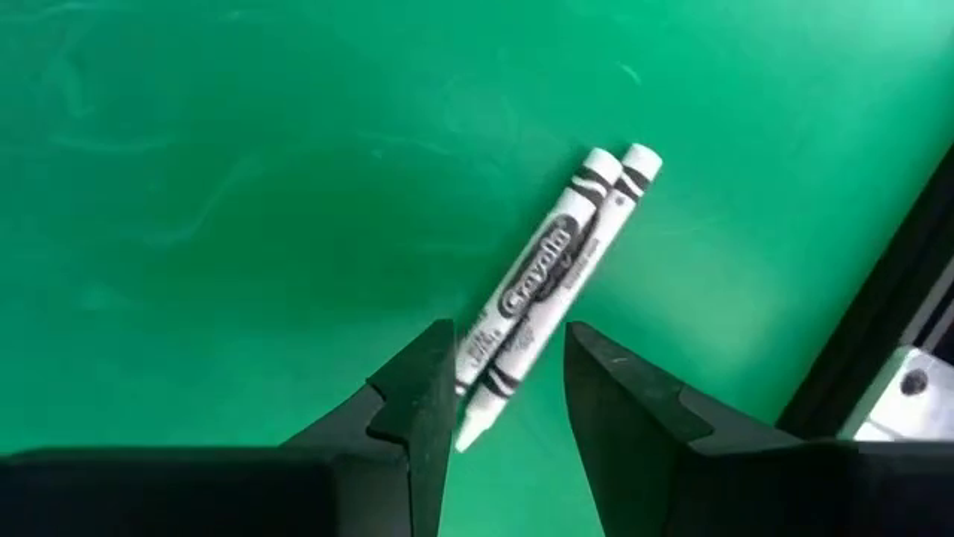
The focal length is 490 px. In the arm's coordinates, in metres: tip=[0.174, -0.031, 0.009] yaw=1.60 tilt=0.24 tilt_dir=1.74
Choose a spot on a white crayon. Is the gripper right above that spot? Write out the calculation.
White crayon: pixel (515, 360)
Going straight down, the gripper lands at: (502, 319)
Gap right in the image ≈ 0.004 m
Gap up in the image ≈ -0.011 m
Image right, in the arm's axes = (cos(yaw), sin(yaw)) = (cos(1.60), sin(1.60)) = (-0.029, 1.000)
Image up, in the arm's axes = (-sin(yaw), cos(yaw)) = (-1.000, -0.029)
Move = gap right * image right + gap up * image up = 0.004 * (-0.029, 1.000) + (-0.011) * (-1.000, -0.029) = (0.011, 0.004) m
Goal = tip + move = (0.174, -0.031) + (0.011, 0.004) = (0.185, -0.027) m
Length of the move = sqrt(0.011^2 + 0.004^2) = 0.012 m
Lined up (within 0.02 m)? 0.012 < 0.02, so yes
